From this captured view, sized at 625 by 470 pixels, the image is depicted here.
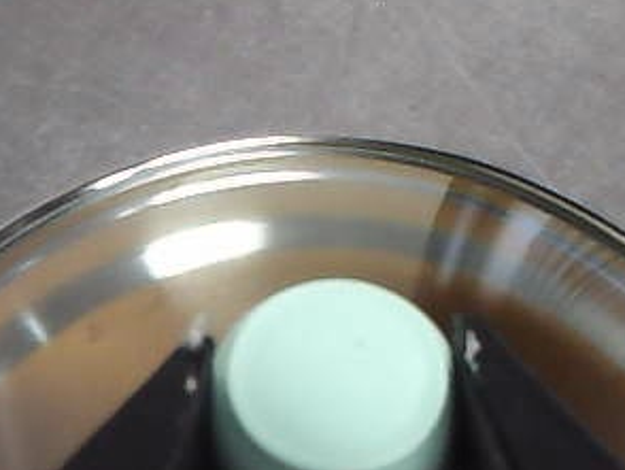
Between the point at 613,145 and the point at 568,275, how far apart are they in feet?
0.790

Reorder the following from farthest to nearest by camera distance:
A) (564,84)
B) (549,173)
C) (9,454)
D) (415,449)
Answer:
(564,84) > (549,173) > (9,454) > (415,449)

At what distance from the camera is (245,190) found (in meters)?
0.196

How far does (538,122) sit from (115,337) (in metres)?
0.275

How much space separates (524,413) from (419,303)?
9.8 cm

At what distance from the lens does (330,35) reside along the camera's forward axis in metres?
0.457

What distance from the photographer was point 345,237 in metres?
0.197

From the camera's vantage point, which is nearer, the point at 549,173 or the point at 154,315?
the point at 154,315

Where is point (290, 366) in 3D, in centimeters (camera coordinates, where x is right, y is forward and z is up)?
(-0.3, 11.5, -1.5)

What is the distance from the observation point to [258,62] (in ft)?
1.453

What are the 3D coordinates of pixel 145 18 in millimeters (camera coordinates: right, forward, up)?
(-82, 465, 106)

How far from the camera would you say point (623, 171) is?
398 mm

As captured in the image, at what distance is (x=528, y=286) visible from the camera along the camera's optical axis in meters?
0.188

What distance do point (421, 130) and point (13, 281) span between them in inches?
10.30

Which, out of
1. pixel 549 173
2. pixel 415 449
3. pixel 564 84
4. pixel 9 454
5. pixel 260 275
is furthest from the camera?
pixel 564 84

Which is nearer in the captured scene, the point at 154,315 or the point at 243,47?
the point at 154,315

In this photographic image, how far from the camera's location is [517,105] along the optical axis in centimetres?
42.4

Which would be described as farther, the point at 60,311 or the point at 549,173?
the point at 549,173

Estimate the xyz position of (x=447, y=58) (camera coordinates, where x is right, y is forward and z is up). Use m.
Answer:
(0.063, 0.445, 0.083)

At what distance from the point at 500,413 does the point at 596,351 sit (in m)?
0.091

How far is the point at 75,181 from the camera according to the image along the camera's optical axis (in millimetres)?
394

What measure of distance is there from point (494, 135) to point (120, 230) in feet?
0.835

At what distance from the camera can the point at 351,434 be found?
4.32 inches
